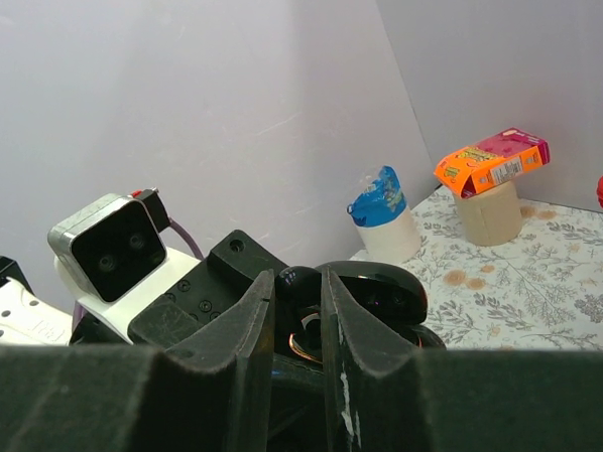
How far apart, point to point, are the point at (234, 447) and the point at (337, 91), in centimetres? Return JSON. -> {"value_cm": 83.8}
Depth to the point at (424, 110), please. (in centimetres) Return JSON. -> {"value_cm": 91.1}
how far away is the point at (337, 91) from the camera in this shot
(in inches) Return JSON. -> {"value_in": 32.8}
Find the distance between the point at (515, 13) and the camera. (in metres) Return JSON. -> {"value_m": 0.624}
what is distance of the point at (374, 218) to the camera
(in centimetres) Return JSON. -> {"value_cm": 75.0}
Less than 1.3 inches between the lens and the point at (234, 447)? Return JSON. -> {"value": false}
